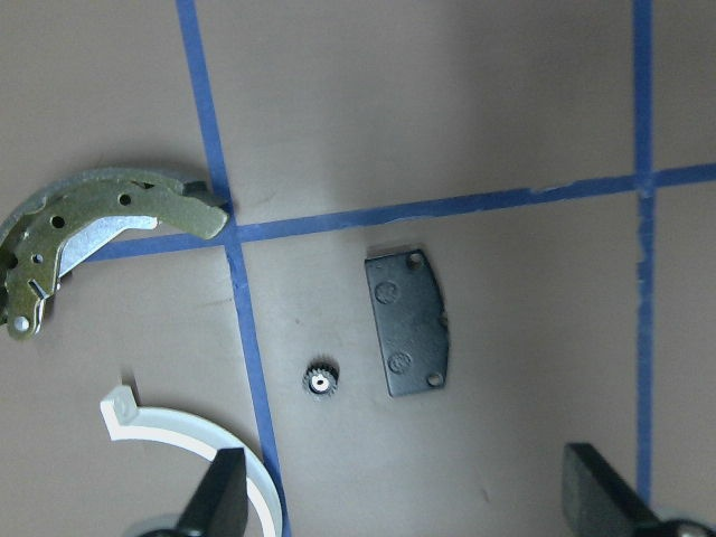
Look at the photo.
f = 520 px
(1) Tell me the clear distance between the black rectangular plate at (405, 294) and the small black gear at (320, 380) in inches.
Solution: 1.3 in.
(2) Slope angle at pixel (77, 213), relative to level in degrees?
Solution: 10 deg.
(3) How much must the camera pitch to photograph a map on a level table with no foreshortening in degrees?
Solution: 14 deg.
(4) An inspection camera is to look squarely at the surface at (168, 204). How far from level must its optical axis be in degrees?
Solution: 78 deg.
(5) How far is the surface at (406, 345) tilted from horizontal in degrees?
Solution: 9 deg.
